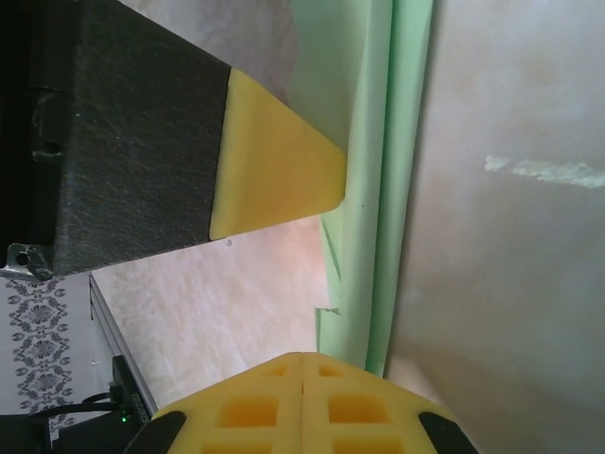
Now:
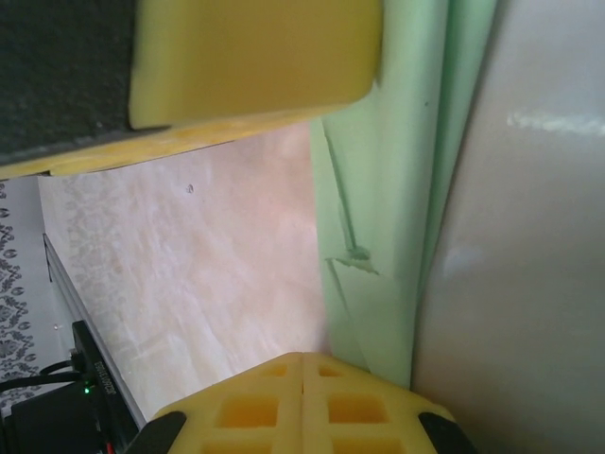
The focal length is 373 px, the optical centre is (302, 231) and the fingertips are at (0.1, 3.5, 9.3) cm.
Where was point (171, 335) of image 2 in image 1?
[207, 363]
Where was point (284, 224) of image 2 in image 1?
[298, 271]
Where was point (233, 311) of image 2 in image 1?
[260, 339]
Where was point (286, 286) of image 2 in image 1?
[299, 318]
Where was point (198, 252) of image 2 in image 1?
[232, 292]
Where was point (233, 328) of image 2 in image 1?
[258, 353]
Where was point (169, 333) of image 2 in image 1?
[205, 361]
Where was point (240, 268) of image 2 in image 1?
[265, 304]
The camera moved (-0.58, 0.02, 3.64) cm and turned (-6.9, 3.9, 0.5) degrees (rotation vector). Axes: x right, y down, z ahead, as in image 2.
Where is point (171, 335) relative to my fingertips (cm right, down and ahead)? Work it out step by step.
Same point in image 1: (207, 363)
Lens distortion: small
Without the rotation = (207, 363) rotated by (6.9, -3.9, -0.5) degrees = (184, 317)
Disparity in y = 317 - 335 = -18 px
Pixels from centre = 317 - 231 = 86 px
Depth = (focal length * move down - pixels from centre * move ahead) / disparity = (373 * 0.02 - 86 * 3.64) / (-18) = (7.46 - 313.04) / (-18) = -305.58 / (-18) = 17.0 cm
Right of the camera = (x - centre x) * depth / focal length = (171 - 302) * 17.0 / 373 = -6.0 cm
Down from the camera = (y - centre y) * depth / focal length = (335 - 231) * 17.0 / 373 = 4.7 cm
From the fingertips = (right, down, depth) - fingertips = (-6.0, 4.7, 17.0) - (0.1, 3.5, 9.3) = (-6.1, 1.2, 7.7) cm
Would closing now pinch that exact spot? no
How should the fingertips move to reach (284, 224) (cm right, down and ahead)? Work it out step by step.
Same point in image 1: (298, 271)
Lens distortion: small
Without the rotation = (298, 271) rotated by (6.9, -3.9, -0.5) degrees = (273, 226)
Disparity in x = 273 - 284 = -11 px
Pixels from centre = 273 - 302 = -29 px
Depth = (focal length * move right - pixels from centre * move ahead) / disparity = (373 * (-0.58) - (-29) * 3.64) / (-11) = (-216.34 - (-105.56)) / (-11) = -110.78 / (-11) = 10.1 cm
Right of the camera = (x - centre x) * depth / focal length = (284 - 302) * 10.1 / 373 = -0.5 cm
Down from the camera = (y - centre y) * depth / focal length = (224 - 231) * 10.1 / 373 = -0.2 cm
From the fingertips = (right, down, depth) - fingertips = (-0.5, -0.2, 10.1) - (0.1, 3.5, 9.3) = (-0.6, -3.7, 0.8) cm
Would closing now pinch that exact spot? no
